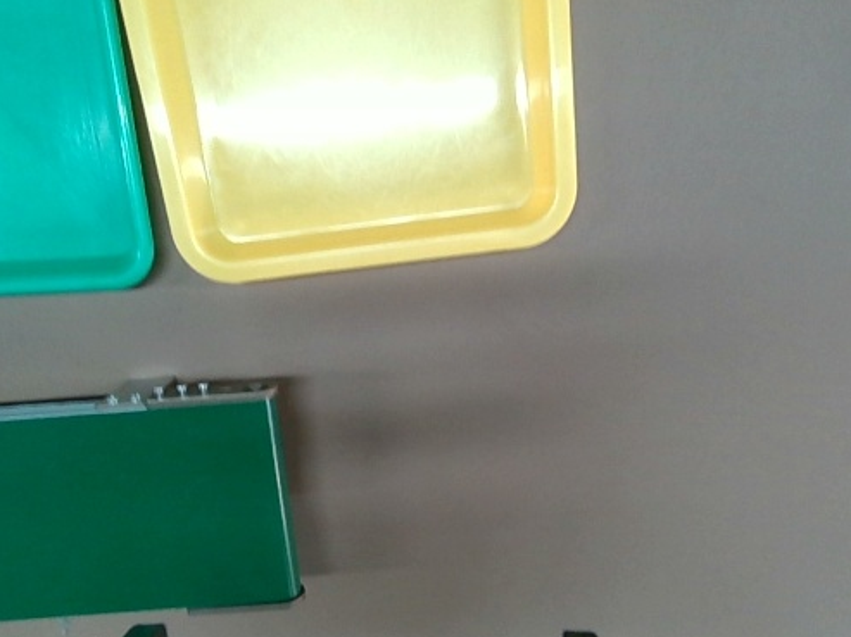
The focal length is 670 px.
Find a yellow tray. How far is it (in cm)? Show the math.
Position in the image: (339, 128)
Opposite edges: (151, 133), (573, 133)
Apparent size = 573 − 151 = 422 px
True size ≈ 26.8 cm
Depth = focal length × true size ÷ apparent size = 670 × 26.8 ÷ 422 = 42.5 cm
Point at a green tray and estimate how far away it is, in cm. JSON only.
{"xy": [2, 175], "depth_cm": 44.3}
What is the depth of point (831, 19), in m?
0.429
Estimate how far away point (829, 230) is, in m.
0.469
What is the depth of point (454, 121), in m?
0.442
